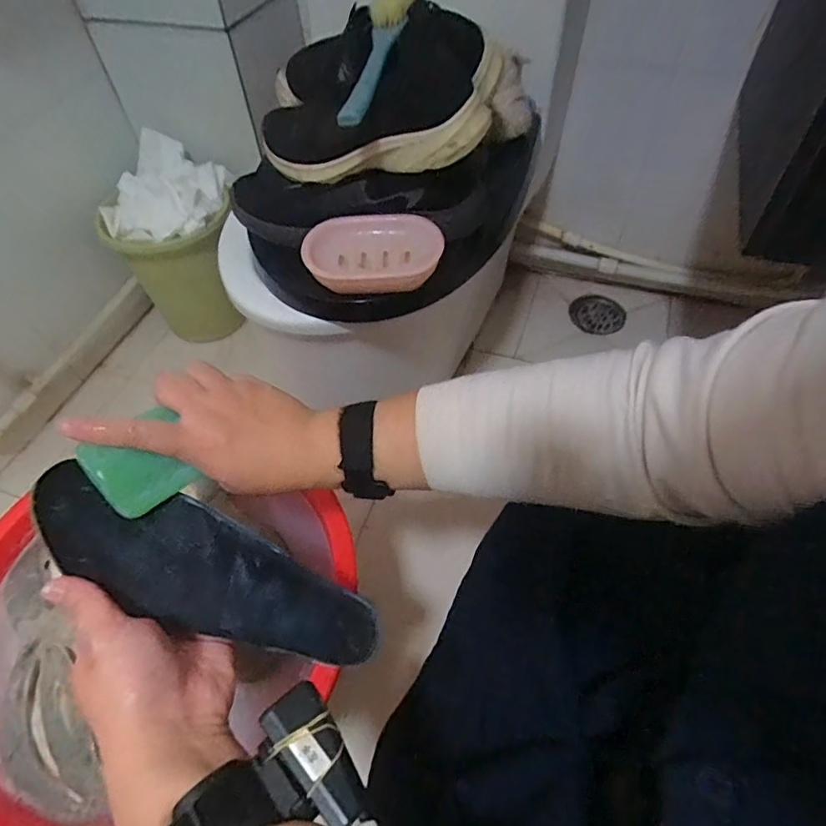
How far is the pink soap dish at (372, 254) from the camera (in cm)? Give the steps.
Edges: (300, 254), (444, 250)
Real size ≈ 15.8 cm
Apparent size = √((444 - 300)² + (254 - 250)²) = 144 px
Focal length ≈ 520 px
Depth = focal length · real size / apparent size = 520 · 15.8 / 144 = 57.1 cm
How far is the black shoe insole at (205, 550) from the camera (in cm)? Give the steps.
Edges: (33, 503), (375, 647)
Real size ≈ 24.7 cm
Apparent size = √((375 - 33)² + (647 - 503)²) = 371 px
Depth = focal length · real size / apparent size = 520 · 24.7 / 371 = 34.6 cm
